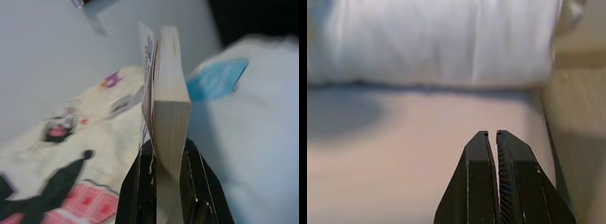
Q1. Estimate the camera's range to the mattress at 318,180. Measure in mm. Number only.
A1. 202

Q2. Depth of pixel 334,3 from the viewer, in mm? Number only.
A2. 247

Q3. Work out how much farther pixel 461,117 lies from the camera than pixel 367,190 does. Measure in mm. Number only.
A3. 42

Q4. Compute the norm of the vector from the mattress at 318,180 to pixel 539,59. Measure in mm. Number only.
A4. 160

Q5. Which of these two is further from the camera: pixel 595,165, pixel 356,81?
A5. pixel 595,165

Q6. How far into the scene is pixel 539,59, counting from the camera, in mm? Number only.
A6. 232

